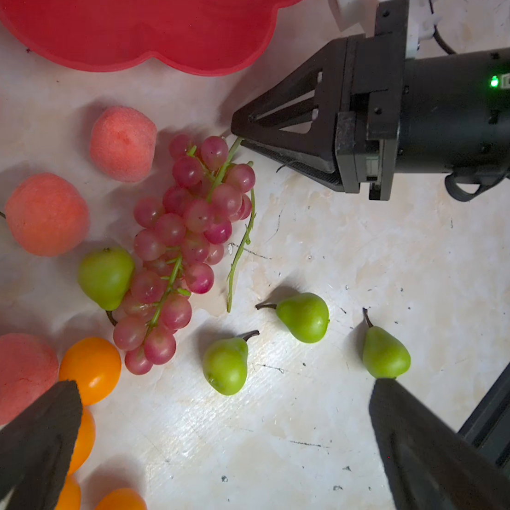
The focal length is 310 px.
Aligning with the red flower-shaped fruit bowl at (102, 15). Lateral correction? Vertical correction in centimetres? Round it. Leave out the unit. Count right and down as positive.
-8, -11
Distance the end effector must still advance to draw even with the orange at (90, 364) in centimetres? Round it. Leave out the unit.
6
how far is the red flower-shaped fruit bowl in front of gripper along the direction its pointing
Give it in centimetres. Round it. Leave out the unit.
19
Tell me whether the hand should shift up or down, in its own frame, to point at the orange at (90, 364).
down
